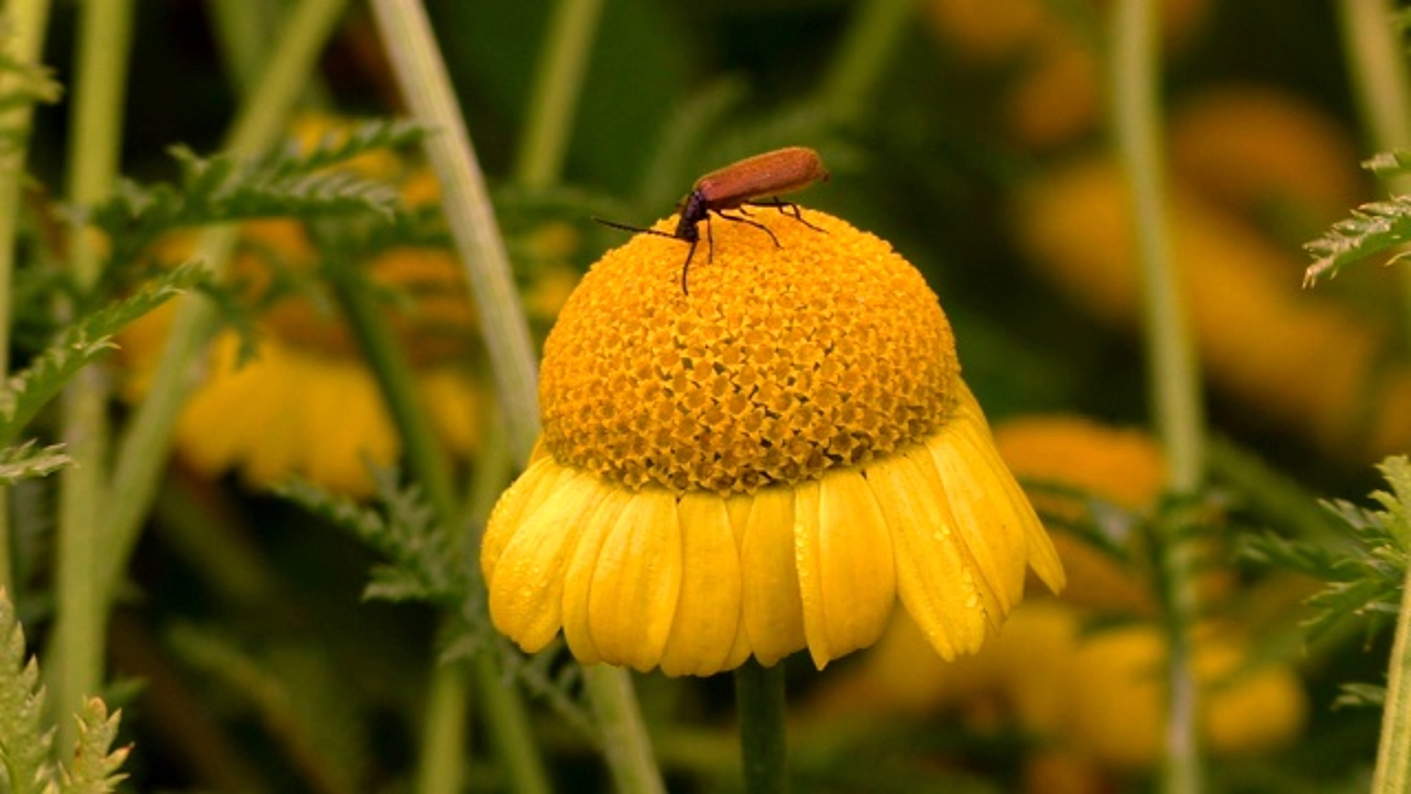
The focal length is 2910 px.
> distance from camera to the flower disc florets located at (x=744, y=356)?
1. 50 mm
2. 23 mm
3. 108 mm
3
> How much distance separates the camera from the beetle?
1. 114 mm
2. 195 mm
1
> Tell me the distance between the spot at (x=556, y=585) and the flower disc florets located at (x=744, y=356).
11 mm
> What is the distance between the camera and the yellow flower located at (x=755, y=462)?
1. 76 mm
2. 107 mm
2
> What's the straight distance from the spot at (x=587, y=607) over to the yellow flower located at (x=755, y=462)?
8 mm
